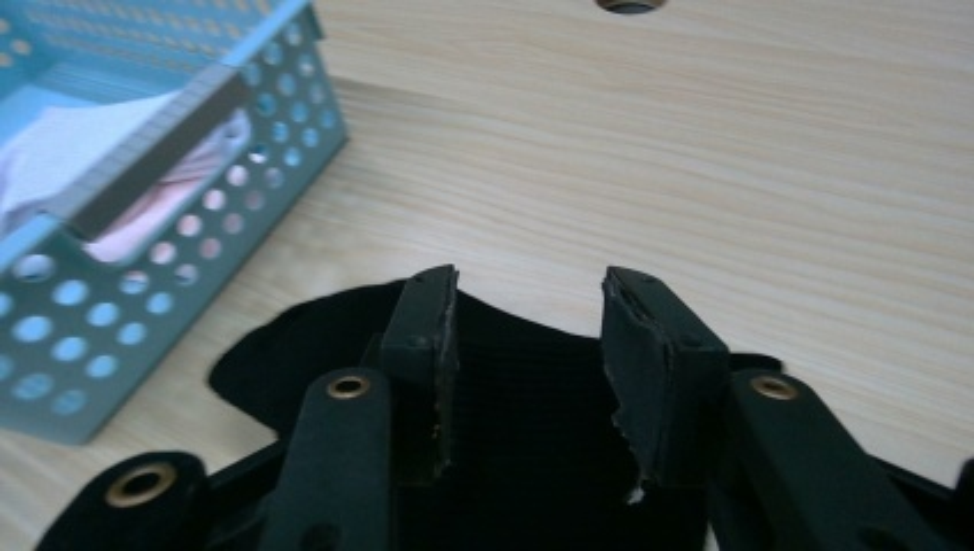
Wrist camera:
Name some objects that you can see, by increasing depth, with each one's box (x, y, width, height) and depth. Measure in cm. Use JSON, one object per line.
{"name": "blue plastic basket", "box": [0, 0, 345, 443], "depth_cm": 17.6}
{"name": "white cloth", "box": [0, 94, 250, 168], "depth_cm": 25.6}

